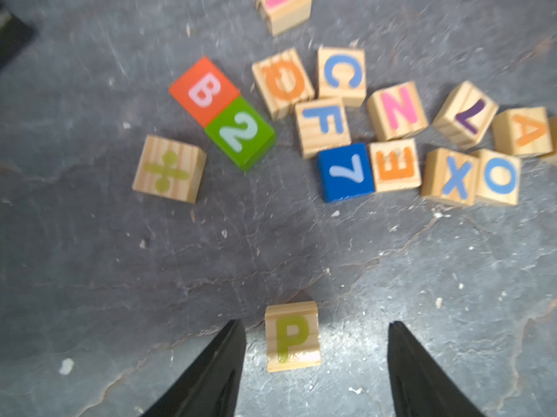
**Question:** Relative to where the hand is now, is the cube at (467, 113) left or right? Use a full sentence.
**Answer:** From the hand's current position, the cube at (467, 113) is to the right.

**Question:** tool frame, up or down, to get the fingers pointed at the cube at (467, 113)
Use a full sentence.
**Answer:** For pointing at the cube at (467, 113), the required vertical shift in gripper coordinates is up.

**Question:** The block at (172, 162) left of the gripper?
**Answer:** Yes.

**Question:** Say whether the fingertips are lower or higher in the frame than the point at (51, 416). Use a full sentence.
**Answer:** In the frame, the fingertips appear higher than the point at (51, 416).

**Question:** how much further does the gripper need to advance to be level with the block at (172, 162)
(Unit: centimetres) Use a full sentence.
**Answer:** Looking down the gripper's axis, the fingertips are behind the block at (172, 162) by 6.4 centimetres.

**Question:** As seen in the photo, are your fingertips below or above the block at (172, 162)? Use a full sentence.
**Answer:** In the photo, the fingertips are below the block at (172, 162).

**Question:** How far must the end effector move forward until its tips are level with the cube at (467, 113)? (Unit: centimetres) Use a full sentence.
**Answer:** To be level with the cube at (467, 113), the gripper must still advance 10.1 centimetres.

